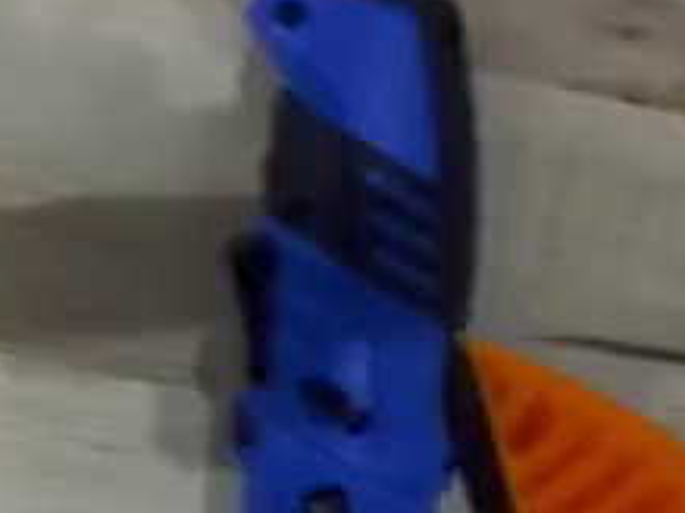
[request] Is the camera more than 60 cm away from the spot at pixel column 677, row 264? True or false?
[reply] False.
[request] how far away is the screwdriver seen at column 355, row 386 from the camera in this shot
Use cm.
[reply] 25.3 cm.
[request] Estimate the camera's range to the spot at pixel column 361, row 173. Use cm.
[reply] 24.5 cm.
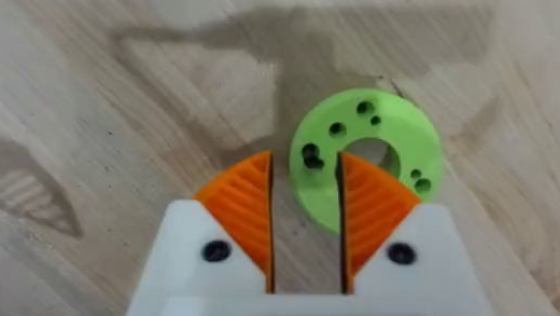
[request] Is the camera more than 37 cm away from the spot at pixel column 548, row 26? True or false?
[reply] False.
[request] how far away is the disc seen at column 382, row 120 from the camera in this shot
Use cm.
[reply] 21.4 cm.
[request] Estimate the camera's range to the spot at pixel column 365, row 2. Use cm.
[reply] 21.6 cm.
